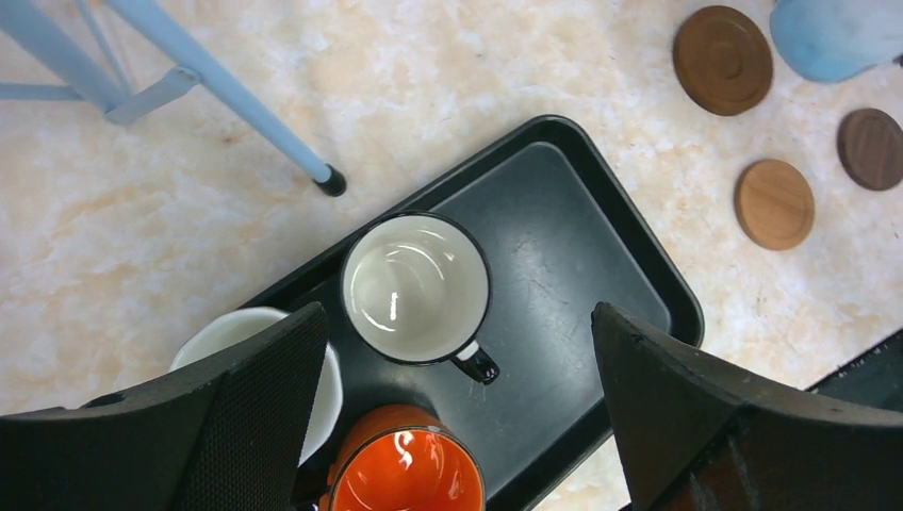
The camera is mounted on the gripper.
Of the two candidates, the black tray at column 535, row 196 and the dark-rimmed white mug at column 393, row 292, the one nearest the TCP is the dark-rimmed white mug.
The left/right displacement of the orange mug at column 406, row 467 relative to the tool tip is 3.8 centimetres left.
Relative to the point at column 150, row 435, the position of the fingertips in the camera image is higher.
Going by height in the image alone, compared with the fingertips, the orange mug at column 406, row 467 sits lower.
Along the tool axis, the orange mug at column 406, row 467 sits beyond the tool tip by 1.6 centimetres.
